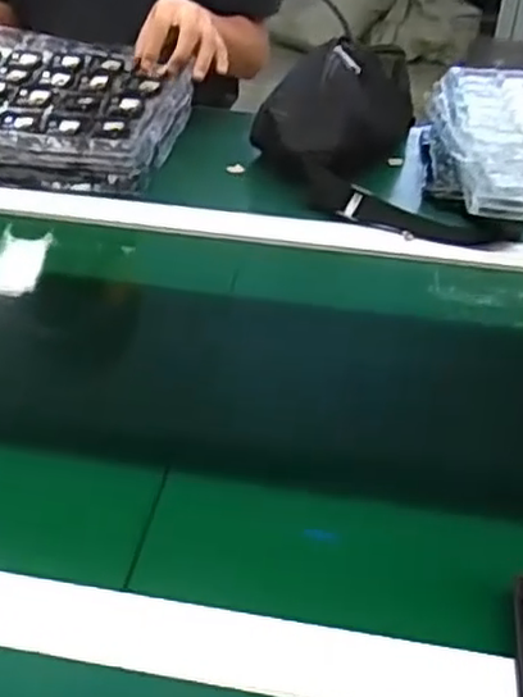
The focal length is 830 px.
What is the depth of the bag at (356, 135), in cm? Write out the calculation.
Opposite edges: (334, 38), (468, 246)
Physical span ≈ 25.9 cm
Span in the image = sqrt((468 - 334)^2 + (246 - 38)^2) = 247 px
Depth = focal length * physical span / span in the image = 830 * 25.9 / 247 = 87.0 cm
